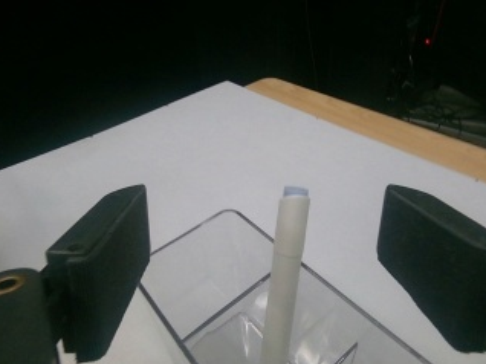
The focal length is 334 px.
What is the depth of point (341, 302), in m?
0.14
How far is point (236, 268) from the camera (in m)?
0.20
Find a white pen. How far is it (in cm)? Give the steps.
Position in the image: (286, 268)
Endpoints: (270, 275), (298, 279)
Size in the image = sqrt((298 - 270)**2 + (279 - 275)**2) = 28 px
Physical size ~ 1.2 cm
Distance = focal length * physical size / size in the image = 334 * 1.2 / 28 = 14.3 cm
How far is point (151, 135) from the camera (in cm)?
46.5
